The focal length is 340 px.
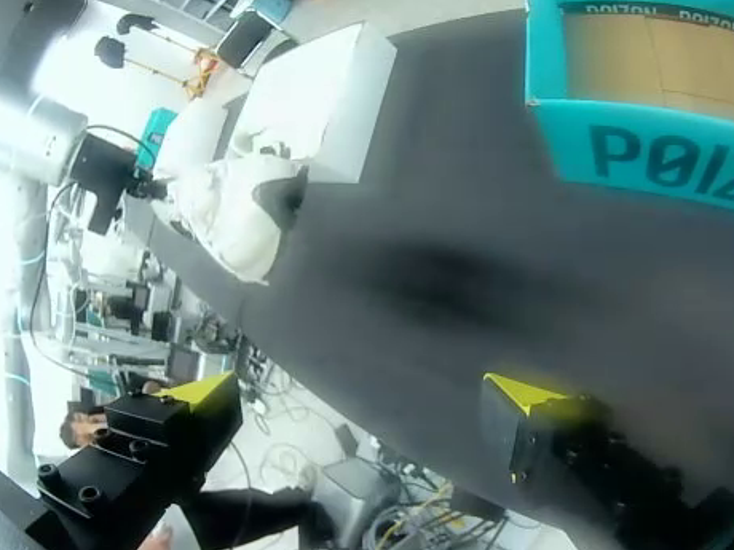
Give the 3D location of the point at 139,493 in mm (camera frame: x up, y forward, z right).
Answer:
(-50, 50, -50)

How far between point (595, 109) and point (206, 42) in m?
4.964

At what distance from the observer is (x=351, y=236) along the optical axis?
54.3 cm

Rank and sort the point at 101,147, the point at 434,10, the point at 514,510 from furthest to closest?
the point at 434,10, the point at 514,510, the point at 101,147

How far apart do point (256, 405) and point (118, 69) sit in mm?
4180

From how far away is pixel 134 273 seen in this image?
3530mm

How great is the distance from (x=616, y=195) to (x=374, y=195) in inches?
14.09

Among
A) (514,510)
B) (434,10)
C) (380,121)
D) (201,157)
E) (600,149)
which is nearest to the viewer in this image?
(600,149)

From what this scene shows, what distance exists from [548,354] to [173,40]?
16.409ft

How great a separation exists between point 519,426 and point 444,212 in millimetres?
391

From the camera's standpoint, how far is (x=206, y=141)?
3.352 feet

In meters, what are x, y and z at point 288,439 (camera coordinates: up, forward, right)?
(-0.926, 1.697, -0.438)

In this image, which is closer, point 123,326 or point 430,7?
point 430,7

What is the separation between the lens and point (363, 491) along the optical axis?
1.017 m

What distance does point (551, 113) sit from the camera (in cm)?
22.2

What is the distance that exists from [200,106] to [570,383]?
1.264 m

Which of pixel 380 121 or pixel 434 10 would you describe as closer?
pixel 380 121

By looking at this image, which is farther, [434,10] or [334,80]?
[434,10]

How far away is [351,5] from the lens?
78.90 inches

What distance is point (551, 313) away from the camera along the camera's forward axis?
1.089ft

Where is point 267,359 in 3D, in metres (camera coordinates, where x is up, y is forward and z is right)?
(-0.504, 1.889, -0.586)

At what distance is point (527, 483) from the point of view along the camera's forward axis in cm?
6.6

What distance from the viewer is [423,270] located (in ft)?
1.471
